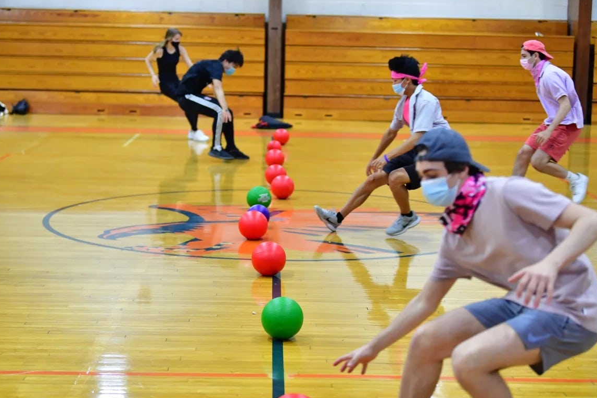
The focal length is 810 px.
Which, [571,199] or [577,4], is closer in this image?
[571,199]

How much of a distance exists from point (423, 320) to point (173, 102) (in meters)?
16.4

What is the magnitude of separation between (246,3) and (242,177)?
33.4 feet

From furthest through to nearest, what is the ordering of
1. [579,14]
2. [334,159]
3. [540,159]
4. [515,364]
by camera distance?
[579,14] → [334,159] → [540,159] → [515,364]

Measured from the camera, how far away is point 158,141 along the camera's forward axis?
1429 cm

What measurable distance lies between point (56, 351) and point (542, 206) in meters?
2.73

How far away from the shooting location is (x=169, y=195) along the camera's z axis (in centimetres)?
917

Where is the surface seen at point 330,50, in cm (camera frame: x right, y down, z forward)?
(77, -353, 1926)

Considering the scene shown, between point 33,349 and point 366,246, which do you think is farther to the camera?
point 366,246

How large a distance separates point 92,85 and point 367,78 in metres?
6.51

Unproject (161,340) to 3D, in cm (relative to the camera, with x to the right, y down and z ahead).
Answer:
(-77, 79, 451)

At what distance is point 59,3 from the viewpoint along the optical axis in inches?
767

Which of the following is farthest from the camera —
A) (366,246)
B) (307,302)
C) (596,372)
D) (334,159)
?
(334,159)

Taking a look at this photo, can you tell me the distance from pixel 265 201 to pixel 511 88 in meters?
12.7

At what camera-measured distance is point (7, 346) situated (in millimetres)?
4360

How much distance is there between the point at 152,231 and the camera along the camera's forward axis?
736cm

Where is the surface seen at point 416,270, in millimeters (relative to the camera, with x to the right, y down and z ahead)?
(901, 542, 6188)

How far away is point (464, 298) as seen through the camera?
5403mm

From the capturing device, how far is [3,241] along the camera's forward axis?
685 cm

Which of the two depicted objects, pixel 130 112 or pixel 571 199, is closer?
pixel 571 199

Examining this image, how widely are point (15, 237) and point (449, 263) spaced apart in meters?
4.94

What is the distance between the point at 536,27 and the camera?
19640 millimetres

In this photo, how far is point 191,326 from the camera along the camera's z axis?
187 inches
